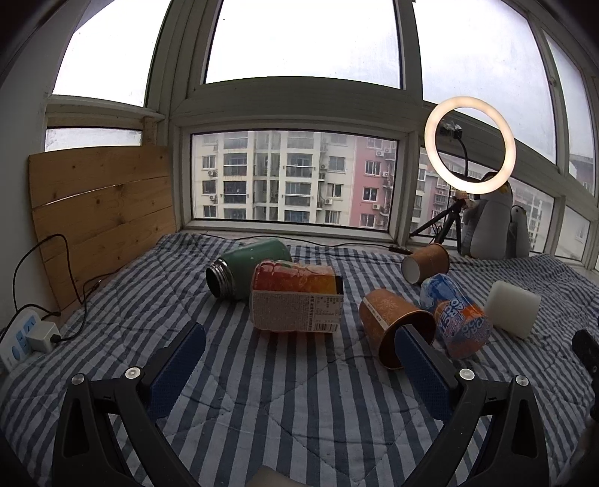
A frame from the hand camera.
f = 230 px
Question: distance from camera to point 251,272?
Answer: 317 mm or so.

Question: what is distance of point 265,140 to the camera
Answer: Its depth is about 627 mm.

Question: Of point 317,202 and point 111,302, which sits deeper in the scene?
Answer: Point 317,202 is farther.

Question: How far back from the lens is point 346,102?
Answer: Maybe 511 mm.

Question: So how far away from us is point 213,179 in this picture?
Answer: I'd say 680 mm.

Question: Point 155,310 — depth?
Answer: Roughly 279 mm from the viewpoint.

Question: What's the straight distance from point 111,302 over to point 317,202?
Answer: I'd say 603 mm.

